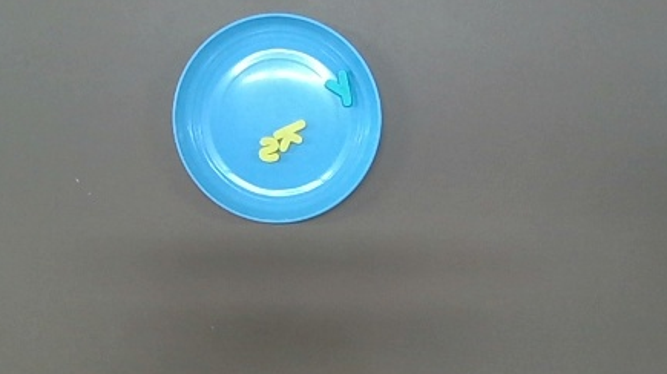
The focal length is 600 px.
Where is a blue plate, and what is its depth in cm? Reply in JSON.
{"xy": [275, 109], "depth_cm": 58.0}
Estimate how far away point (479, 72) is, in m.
0.578
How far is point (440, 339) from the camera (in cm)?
60.8
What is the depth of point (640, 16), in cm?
56.9
